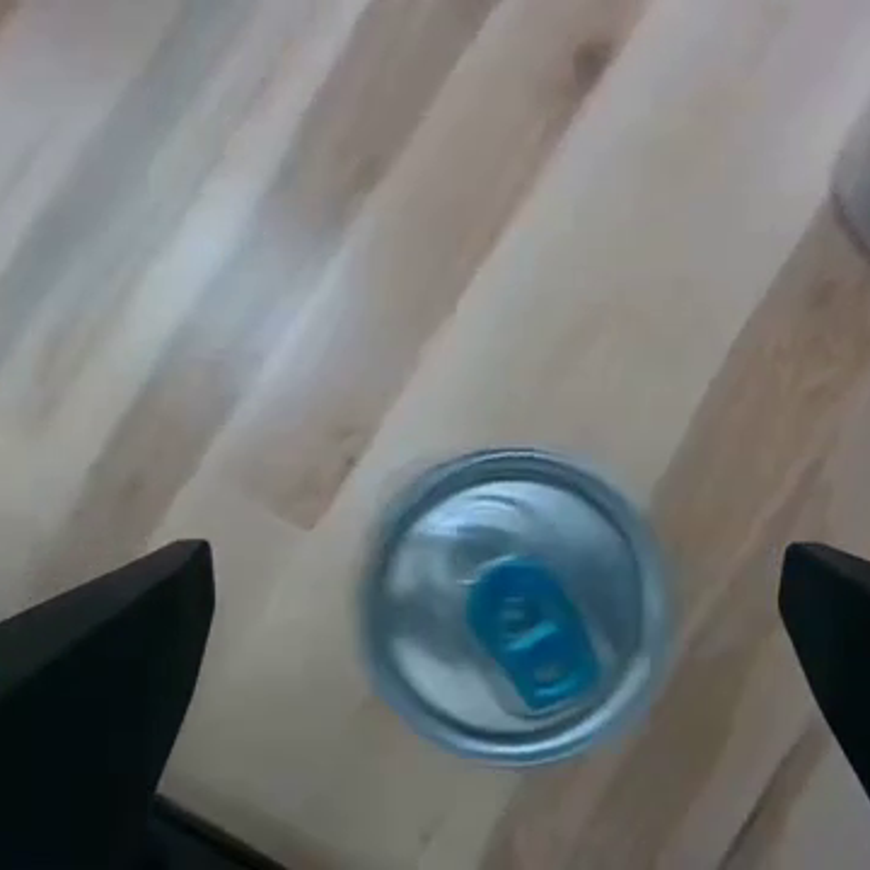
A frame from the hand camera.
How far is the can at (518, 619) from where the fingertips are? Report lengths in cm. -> It's 1.9 centimeters.
